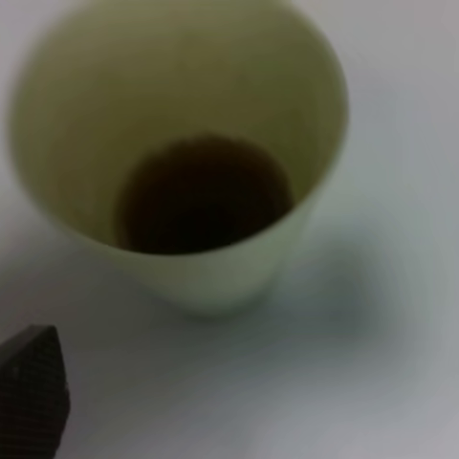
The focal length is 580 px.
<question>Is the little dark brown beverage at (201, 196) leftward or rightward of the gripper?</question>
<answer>Left</answer>
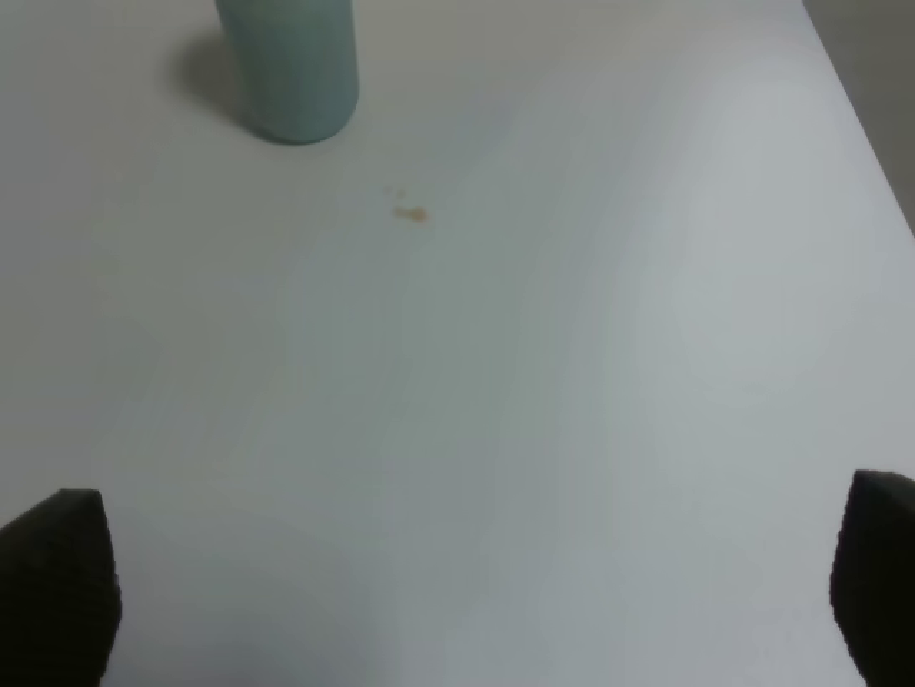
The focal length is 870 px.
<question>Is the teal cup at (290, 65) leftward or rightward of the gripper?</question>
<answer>Left</answer>
